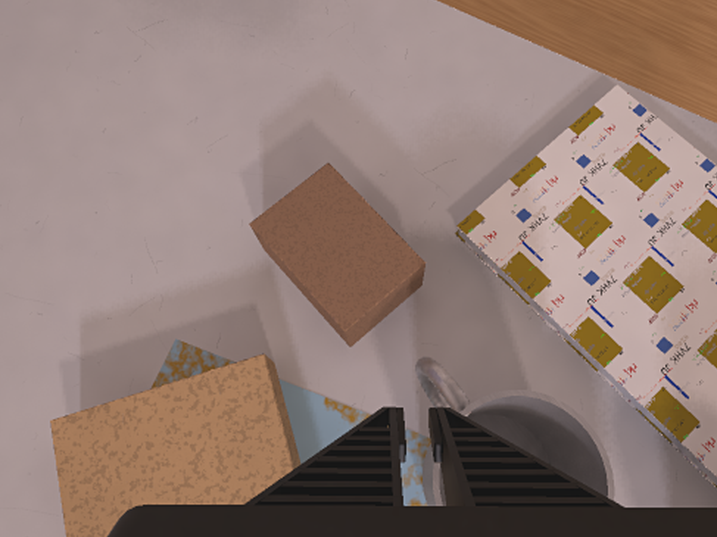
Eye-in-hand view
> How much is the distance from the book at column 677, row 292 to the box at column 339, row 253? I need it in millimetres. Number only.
223
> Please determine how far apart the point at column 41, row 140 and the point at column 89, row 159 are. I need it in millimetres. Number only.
41
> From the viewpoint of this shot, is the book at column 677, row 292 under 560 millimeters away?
yes
